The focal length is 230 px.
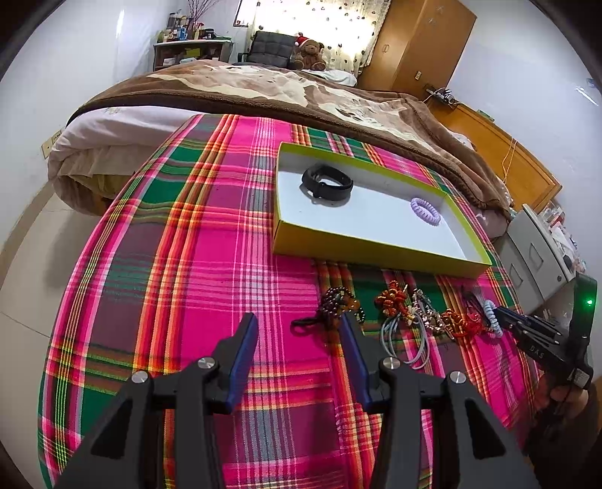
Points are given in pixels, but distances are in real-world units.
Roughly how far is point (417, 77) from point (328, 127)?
1818 mm

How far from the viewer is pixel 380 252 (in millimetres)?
187

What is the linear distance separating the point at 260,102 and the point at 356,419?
0.605 m

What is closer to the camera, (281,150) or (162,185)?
(162,185)

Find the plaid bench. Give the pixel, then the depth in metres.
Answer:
(181,241), 0.168 metres

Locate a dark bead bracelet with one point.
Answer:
[339, 301]

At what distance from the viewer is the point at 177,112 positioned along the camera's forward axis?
1.331 ft

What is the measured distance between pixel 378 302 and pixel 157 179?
0.245m

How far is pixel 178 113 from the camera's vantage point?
0.405 m

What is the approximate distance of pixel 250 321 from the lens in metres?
0.108

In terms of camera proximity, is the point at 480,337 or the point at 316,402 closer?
the point at 316,402

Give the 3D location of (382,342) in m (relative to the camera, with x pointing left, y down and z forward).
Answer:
(-0.063, 0.062, 0.156)

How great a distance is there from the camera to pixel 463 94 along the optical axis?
3.877 ft

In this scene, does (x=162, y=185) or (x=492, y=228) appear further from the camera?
(x=492, y=228)

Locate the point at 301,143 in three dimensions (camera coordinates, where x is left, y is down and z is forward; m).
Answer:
(-0.007, -0.183, 0.336)

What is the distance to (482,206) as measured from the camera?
65.0cm

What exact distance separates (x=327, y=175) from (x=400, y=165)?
217 millimetres

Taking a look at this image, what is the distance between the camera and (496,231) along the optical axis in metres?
0.700

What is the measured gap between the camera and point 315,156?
268mm
